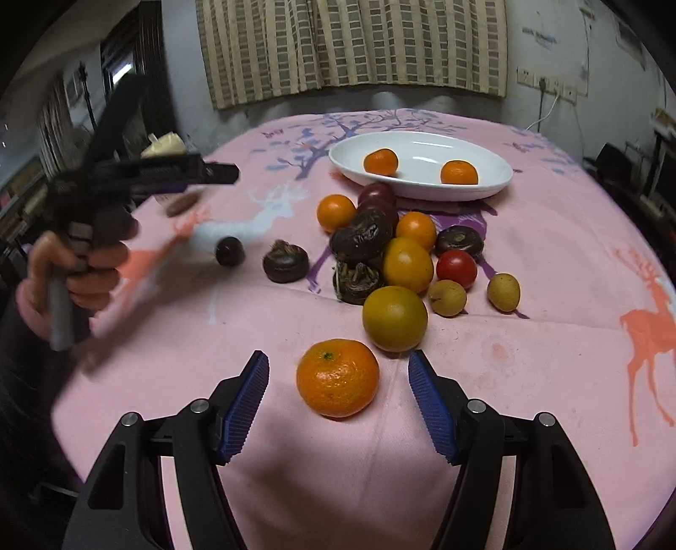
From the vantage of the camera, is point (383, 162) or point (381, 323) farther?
point (383, 162)

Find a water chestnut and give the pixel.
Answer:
[285,261]

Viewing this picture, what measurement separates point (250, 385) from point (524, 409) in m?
0.146

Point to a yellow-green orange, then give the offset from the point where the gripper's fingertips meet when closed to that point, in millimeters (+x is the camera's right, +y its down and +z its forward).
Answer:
[395, 318], offset (29, -20, 6)

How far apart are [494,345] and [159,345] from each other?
24.9cm

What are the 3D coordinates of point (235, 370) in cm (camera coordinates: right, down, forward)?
(-6.8, 5.3, 15.4)

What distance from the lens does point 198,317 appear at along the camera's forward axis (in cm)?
19.0

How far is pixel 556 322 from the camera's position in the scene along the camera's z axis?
0.472 feet

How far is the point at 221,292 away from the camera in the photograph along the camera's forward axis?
207 millimetres

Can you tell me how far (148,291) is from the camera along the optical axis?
221 millimetres

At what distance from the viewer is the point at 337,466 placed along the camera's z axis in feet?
0.355

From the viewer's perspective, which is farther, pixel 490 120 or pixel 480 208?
pixel 490 120

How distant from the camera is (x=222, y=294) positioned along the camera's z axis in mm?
205

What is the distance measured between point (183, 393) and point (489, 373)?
7.72 inches

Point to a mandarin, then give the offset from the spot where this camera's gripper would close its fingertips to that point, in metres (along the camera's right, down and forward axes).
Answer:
(337,378), offset (-0.002, 0.005, -0.012)

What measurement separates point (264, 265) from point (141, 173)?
122 millimetres

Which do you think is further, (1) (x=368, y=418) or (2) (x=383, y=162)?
(2) (x=383, y=162)

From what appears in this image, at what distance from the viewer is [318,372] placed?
4.71 inches

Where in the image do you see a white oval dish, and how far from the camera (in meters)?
(486,169), 0.309 meters

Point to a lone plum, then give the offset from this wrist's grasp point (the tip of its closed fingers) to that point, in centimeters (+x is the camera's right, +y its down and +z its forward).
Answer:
[229,251], offset (-9.9, -7.0, 8.8)

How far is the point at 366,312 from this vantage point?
147 mm

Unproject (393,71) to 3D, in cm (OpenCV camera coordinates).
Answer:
(22.6, -90.2, 78.9)
